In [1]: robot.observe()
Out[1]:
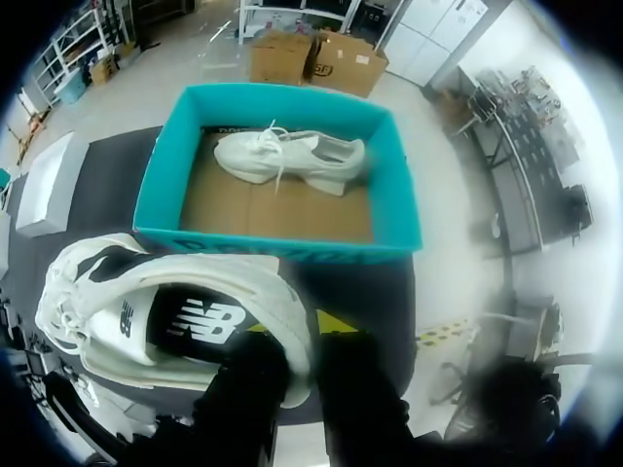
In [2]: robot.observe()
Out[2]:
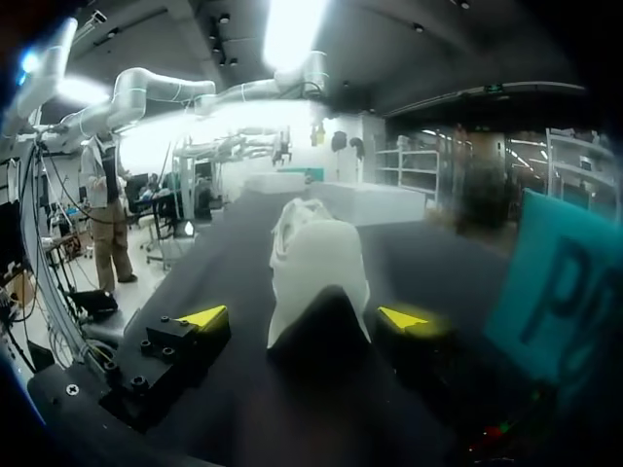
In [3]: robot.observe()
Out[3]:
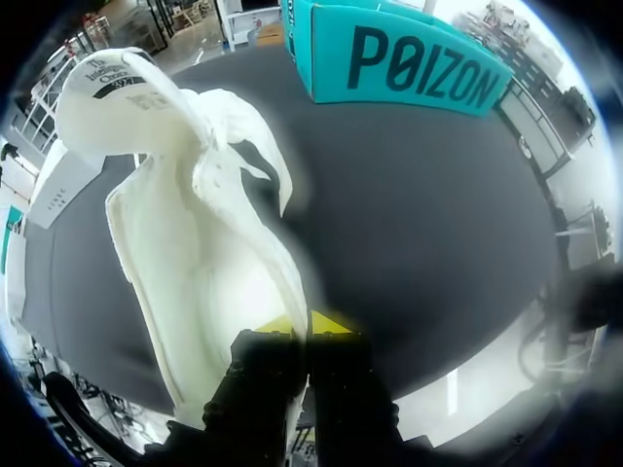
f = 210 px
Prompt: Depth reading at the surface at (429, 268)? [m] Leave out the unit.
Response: 0.19

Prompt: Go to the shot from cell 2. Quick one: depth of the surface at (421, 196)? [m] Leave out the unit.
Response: 0.60

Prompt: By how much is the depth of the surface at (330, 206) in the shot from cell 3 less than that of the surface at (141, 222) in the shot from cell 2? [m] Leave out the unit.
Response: 2.06

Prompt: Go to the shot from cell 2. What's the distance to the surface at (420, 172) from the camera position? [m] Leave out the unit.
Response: 3.43

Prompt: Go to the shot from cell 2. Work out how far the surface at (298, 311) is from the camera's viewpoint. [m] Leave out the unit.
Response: 0.13

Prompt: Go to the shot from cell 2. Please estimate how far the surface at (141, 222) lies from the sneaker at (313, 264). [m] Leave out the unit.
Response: 3.19

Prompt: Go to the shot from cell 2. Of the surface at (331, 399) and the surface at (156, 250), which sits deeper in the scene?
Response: surface at (156, 250)

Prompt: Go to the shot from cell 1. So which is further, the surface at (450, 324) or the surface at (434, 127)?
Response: surface at (434, 127)

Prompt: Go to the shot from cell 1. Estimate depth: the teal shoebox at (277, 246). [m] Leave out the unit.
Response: 0.25

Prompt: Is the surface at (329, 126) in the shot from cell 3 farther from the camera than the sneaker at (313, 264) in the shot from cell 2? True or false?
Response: true

